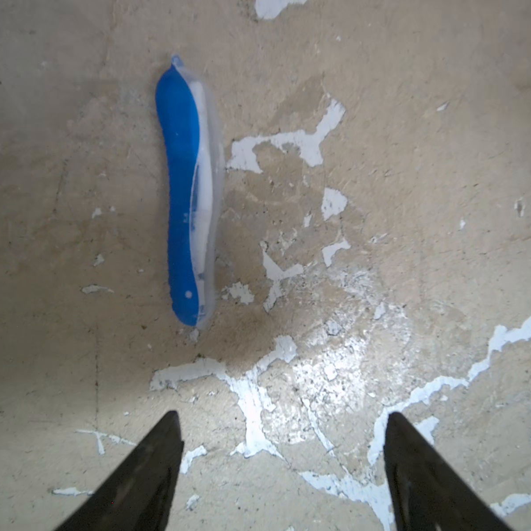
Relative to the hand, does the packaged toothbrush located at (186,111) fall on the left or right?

I'd say left.

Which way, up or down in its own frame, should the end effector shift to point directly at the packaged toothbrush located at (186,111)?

Move up.

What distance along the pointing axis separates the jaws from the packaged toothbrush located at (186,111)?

Roughly 0.076 m ahead of the tips.

